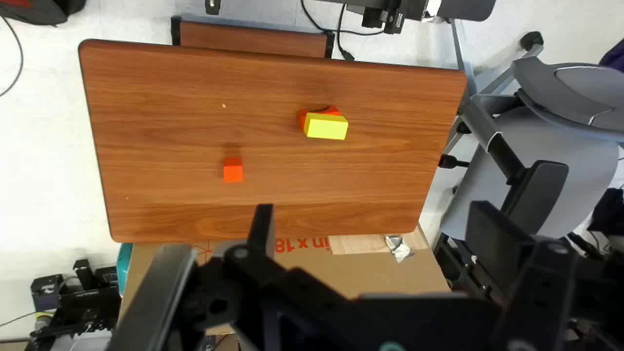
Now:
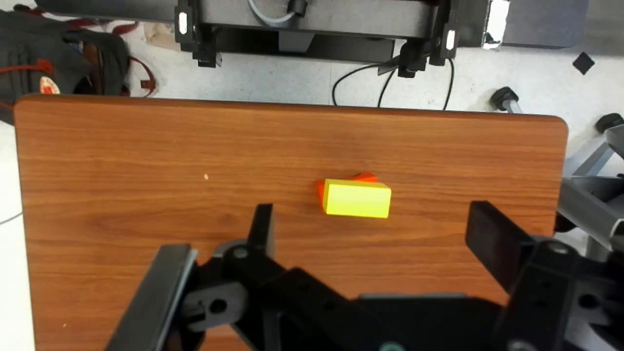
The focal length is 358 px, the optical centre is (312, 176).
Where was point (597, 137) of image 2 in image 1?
[519, 51]
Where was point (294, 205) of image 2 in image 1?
[283, 126]
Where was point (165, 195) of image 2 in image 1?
[194, 117]
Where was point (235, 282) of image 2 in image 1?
on the gripper
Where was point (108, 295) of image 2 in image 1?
[156, 181]
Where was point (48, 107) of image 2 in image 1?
[106, 53]
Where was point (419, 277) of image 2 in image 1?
[359, 171]
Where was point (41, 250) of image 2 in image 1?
[108, 152]
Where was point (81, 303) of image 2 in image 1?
[137, 185]
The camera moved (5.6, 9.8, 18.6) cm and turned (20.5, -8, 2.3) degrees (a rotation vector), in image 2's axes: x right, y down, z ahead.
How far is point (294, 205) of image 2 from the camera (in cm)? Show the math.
In image 1: (283, 126)
Lens distortion: small
Without the rotation = (283, 126) rotated by (-20.5, 8, -2.3) degrees = (334, 256)
Disparity in y = 256 − 205 = 51 px
Pixels from centre = 256 − 176 = 80 px
Depth = (focal length × move down − pixels from centre × move ahead) ÷ disparity = (358 × 9.8 − 80 × 18.6) ÷ 51 = (3508.4 − 1488) ÷ 51 = 2020.4 ÷ 51 = 39.6 cm
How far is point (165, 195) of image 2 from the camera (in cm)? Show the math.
In image 1: (194, 117)
Lens distortion: small
Without the rotation = (194, 117) rotated by (-20.5, 8, -2.3) degrees = (247, 250)
Disparity in x = 247 − 165 = 82 px
Pixels from centre = 247 − 312 = -65 px
Depth = (focal length × move right − pixels from centre × move ahead) ÷ disparity = (358 × 5.6 − (-65) × 18.6) ÷ 82 = (2004.8 − (-1209)) ÷ 82 = 3213.8 ÷ 82 = 39.2 cm
